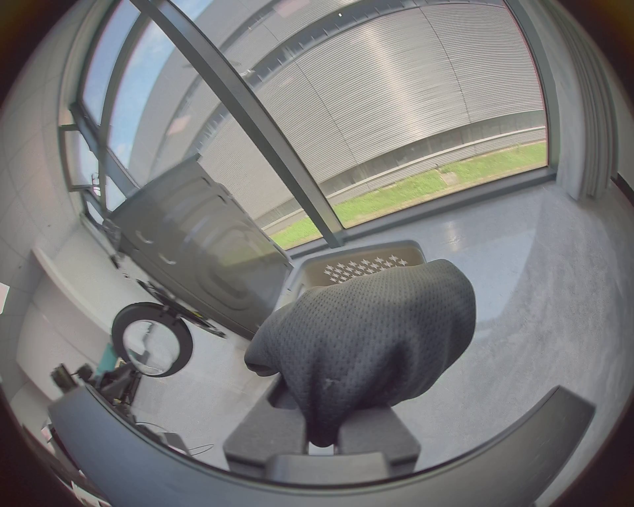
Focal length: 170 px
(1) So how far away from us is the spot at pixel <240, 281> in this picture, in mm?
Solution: Around 548 mm.
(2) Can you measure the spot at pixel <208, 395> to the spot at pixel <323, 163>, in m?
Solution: roughly 1.569 m
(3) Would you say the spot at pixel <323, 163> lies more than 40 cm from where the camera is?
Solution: yep
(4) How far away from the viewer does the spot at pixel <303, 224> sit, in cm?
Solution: Around 113.8 cm.
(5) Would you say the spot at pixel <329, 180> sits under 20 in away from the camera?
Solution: nope
